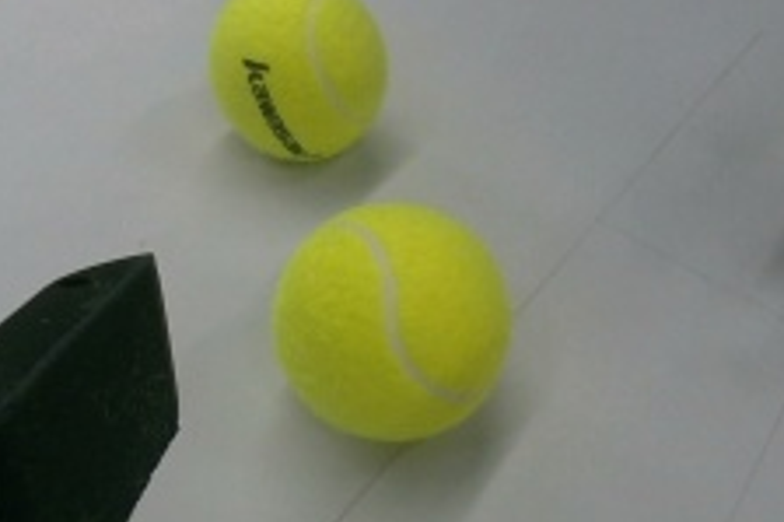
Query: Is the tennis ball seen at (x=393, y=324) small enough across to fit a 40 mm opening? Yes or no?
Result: no
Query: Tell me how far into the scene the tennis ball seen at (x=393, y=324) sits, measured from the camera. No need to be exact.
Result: I'd estimate 19 cm.
